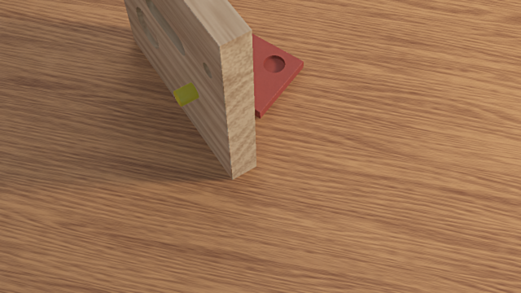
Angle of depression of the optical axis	59°
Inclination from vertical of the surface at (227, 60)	0°
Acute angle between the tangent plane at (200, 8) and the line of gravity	90°
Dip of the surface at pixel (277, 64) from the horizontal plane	1°
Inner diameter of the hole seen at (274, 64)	2.2 cm
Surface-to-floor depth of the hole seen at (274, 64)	0.5 cm
